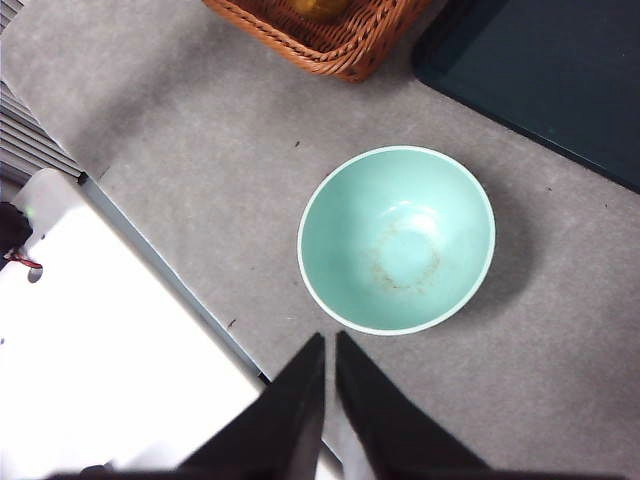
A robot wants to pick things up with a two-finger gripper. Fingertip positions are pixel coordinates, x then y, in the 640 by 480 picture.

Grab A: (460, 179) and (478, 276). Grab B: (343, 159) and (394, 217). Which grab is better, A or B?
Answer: B

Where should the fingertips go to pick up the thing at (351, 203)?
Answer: [[311, 307], [366, 270]]

